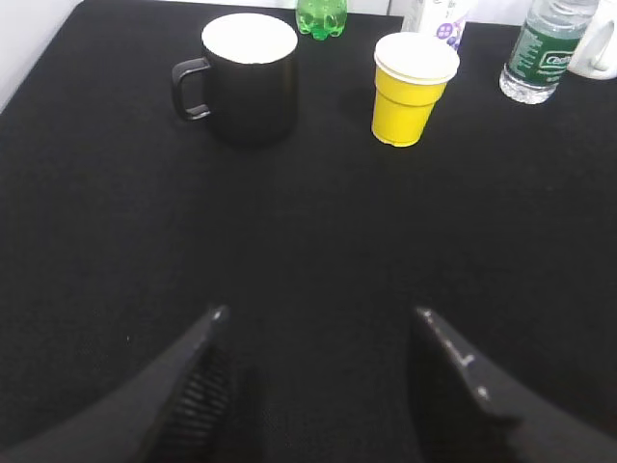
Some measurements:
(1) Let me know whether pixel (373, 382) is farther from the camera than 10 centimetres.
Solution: Yes.
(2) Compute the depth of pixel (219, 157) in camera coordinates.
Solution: 41.5 centimetres.
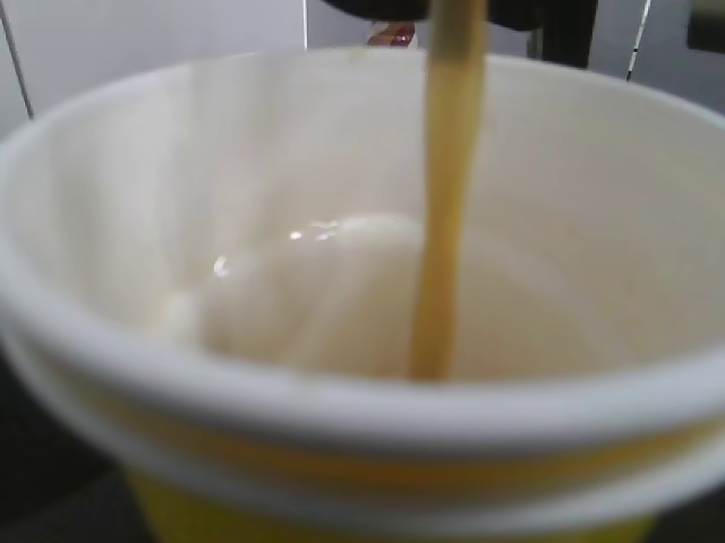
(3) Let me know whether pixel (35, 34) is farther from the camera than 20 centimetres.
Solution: Yes.
